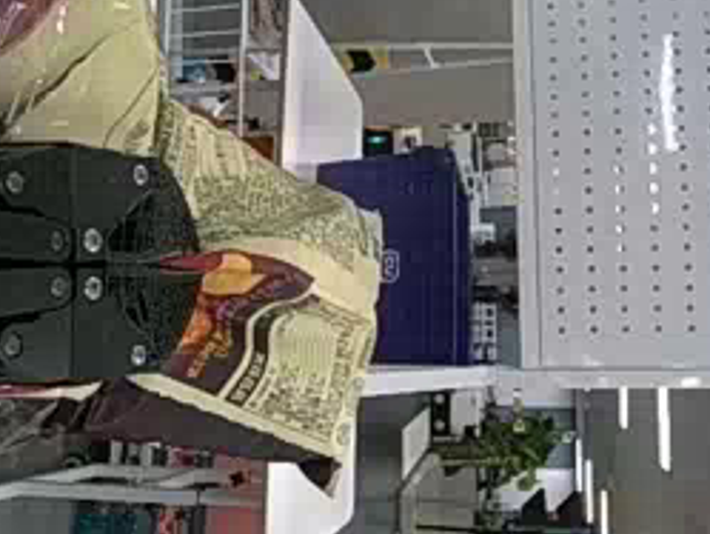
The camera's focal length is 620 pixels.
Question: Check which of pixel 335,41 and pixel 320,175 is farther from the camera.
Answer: Pixel 335,41, it's more distant.

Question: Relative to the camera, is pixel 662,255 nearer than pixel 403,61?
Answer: yes

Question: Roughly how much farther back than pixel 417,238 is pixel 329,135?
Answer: Depth difference is 0.23 m.

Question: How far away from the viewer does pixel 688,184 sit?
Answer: Close to 0.47 m.

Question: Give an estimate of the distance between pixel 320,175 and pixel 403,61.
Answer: Close to 1.10 m.

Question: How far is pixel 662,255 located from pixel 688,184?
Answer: roughly 0.06 m

